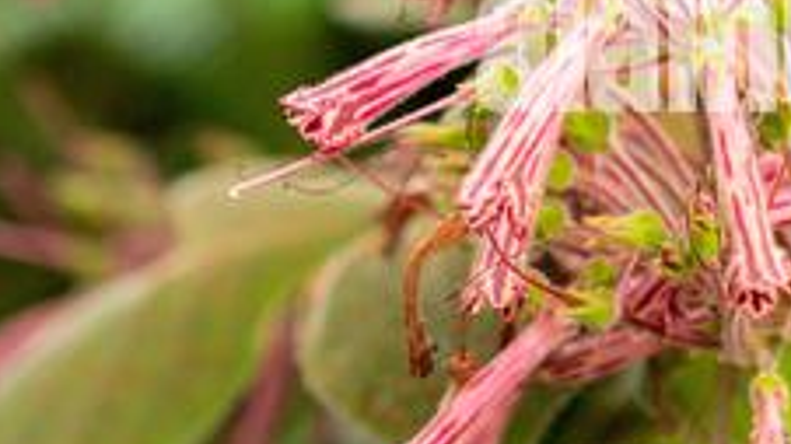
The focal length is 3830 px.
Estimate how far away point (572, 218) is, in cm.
43.8
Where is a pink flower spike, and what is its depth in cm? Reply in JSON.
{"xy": [523, 166], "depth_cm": 40.5}
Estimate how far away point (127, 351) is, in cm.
54.5
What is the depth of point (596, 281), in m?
0.432
